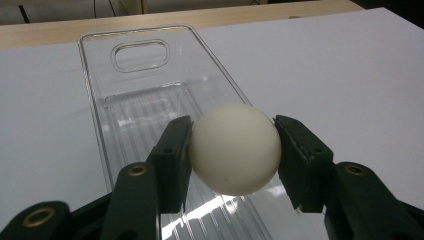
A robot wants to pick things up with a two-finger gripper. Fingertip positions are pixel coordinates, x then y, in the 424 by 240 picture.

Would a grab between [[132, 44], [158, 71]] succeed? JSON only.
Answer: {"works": true}

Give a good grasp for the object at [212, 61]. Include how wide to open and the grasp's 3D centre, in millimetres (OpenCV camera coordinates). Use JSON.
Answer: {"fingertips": [[188, 87], [242, 101]], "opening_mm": 50, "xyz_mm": [3, -23, 197]}

